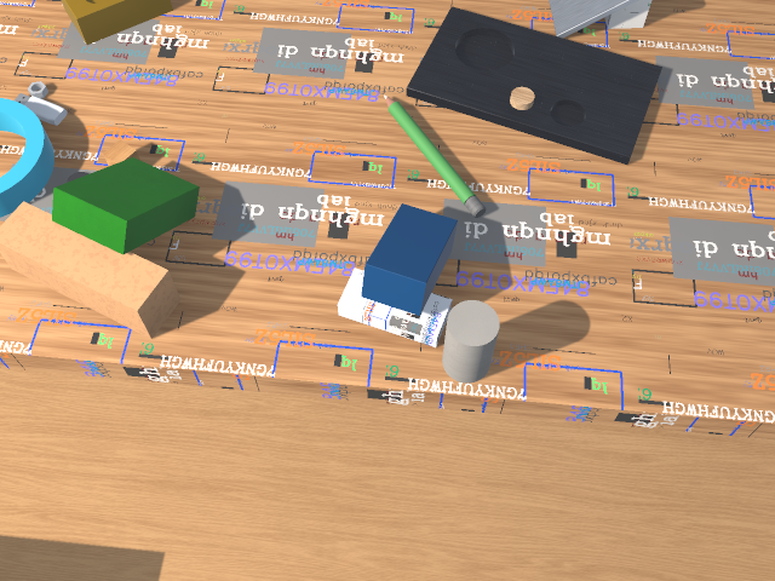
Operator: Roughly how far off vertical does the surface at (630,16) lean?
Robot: Approximately 0 deg
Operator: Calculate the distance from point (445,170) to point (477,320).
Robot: Approximately 16 centimeters
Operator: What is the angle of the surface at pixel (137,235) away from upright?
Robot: Approximately 0 deg
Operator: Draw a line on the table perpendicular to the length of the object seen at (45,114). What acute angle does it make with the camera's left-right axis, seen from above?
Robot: Approximately 64 deg
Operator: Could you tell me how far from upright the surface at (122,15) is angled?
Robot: Approximately 0 deg
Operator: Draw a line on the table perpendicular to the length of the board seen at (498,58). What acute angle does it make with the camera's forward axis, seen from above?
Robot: Approximately 23 deg
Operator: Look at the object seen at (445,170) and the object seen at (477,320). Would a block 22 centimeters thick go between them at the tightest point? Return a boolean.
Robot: False
